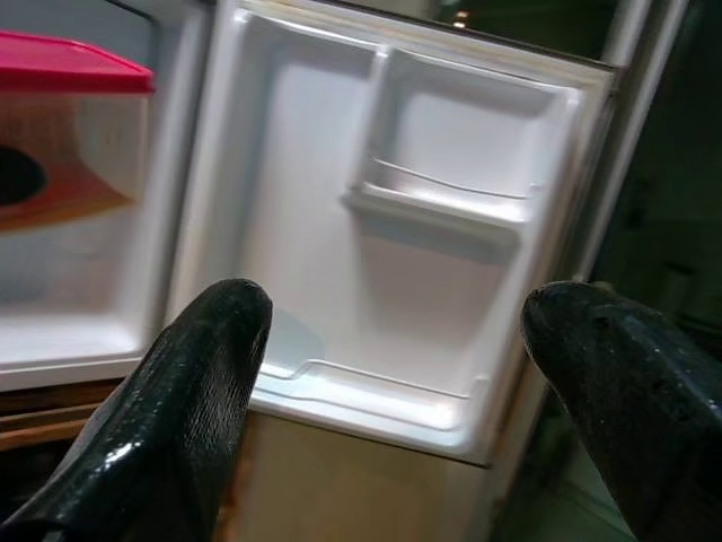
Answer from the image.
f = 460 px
In this image, is the spot at pixel [463, 242] over 90 cm away from the camera?
(1) No (2) Yes
(1) No
From the camera's viewpoint, is the spot at pixel [190, 359] closer in than the spot at pixel [553, 220]?
(1) No (2) Yes
(2) Yes
From this vantage point, how far off is the spot at pixel [210, 99]?
(1) 43 cm (2) 20 cm (3) 91 cm
(1) 43 cm
Where along the depth axis is the spot at pixel [273, 37], counting from the camera?
(1) 81 cm (2) 42 cm
(2) 42 cm
Does the spot at pixel [358, 421] or the spot at pixel [649, 466] sit farther from the camera?
(1) the spot at pixel [358, 421] (2) the spot at pixel [649, 466]
(1) the spot at pixel [358, 421]
what's the real distance the spot at pixel [649, 466] to the spot at pixel [553, 220]
(1) 34 cm (2) 83 cm (3) 53 cm
(1) 34 cm
Find the real distance, not the image one, between the spot at pixel [190, 359] and the spot at pixel [273, 37].
(1) 20 cm (2) 10 cm (3) 42 cm
(3) 42 cm
